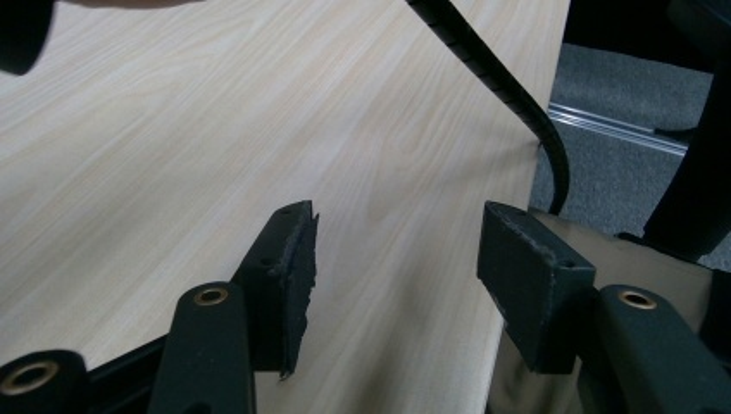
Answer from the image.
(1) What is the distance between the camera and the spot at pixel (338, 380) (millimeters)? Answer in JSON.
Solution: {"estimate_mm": 140}
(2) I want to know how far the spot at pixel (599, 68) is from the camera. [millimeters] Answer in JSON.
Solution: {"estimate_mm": 1377}
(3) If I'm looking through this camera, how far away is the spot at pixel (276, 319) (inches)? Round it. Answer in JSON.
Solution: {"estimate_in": 3}
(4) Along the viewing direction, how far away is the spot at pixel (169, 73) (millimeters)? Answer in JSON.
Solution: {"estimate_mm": 255}
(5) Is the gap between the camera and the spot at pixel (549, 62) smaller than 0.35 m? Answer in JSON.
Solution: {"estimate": true}
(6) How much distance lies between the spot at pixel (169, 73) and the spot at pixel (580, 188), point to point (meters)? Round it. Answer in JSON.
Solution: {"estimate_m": 1.07}
